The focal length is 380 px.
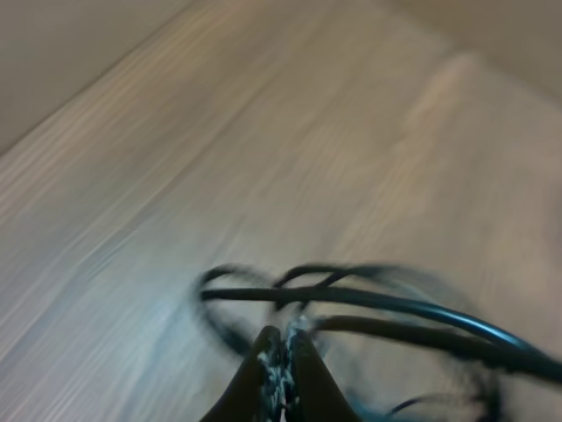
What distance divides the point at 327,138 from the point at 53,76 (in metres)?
0.34

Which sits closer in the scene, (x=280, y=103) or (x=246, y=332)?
(x=246, y=332)

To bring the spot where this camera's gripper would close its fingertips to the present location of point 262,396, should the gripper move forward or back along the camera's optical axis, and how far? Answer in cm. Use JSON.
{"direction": "back", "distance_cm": 3.3}

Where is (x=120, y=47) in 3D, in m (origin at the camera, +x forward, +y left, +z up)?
(0.501, 0.211, 0.214)

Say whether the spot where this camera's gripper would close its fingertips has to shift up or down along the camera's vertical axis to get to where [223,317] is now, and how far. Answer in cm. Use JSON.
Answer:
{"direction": "down", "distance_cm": 7.6}

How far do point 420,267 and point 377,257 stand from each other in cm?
5.7

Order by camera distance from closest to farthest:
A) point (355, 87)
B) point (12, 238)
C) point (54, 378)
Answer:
point (54, 378) < point (12, 238) < point (355, 87)

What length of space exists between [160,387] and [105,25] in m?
0.41

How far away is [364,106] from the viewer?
0.56 metres

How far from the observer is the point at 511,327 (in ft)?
1.49

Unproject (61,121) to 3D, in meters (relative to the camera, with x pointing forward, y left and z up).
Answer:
(0.460, 0.263, 0.107)

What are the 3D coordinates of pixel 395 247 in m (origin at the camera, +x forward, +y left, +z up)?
(0.471, -0.142, -0.046)

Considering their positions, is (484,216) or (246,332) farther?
(484,216)

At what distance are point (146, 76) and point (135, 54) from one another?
0.04m

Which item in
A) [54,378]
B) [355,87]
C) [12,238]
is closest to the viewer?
[54,378]

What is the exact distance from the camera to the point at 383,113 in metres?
0.57

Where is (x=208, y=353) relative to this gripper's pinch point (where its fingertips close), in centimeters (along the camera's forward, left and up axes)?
(28.4, 7.3, -10.8)

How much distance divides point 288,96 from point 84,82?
265mm

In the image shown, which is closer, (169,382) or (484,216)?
(169,382)

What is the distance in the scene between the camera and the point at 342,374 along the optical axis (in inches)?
15.51

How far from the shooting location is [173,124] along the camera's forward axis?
19.19 inches

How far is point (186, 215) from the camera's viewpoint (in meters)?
0.44

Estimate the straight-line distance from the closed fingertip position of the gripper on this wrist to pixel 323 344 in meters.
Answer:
0.33

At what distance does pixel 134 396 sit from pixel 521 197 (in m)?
0.56

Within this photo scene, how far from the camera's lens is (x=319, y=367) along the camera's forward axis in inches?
2.79

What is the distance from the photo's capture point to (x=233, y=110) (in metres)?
0.52

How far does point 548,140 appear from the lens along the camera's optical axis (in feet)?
2.02
